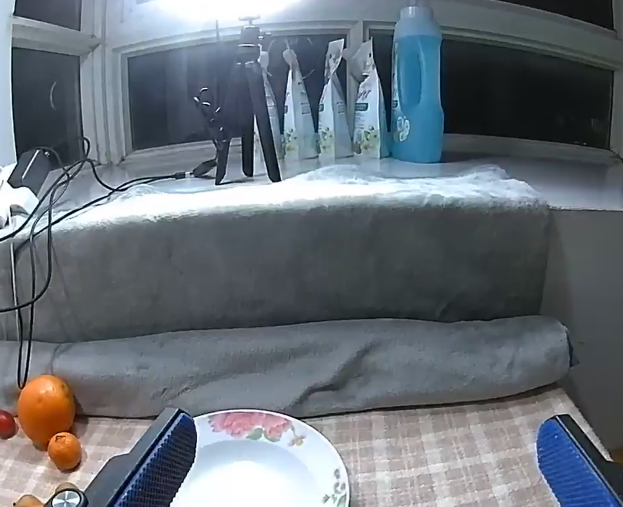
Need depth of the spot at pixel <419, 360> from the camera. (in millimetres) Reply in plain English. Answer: Close to 377 millimeters.
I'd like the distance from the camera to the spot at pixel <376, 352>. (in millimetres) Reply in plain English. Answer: Close to 385 millimeters.
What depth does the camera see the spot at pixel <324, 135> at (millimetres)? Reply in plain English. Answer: The depth is 739 millimeters.
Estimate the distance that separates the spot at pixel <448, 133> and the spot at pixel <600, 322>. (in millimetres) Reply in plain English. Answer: Close to 814 millimeters.
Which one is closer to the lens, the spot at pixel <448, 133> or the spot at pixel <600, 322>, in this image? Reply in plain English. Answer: Closer: the spot at pixel <600, 322>
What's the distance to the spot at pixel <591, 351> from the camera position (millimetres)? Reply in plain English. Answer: Approximately 432 millimeters.
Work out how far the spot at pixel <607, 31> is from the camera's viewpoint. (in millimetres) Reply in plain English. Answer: It's roughly 957 millimeters from the lens.
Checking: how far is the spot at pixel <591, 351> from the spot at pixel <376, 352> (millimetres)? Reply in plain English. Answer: About 301 millimeters, straight-line.
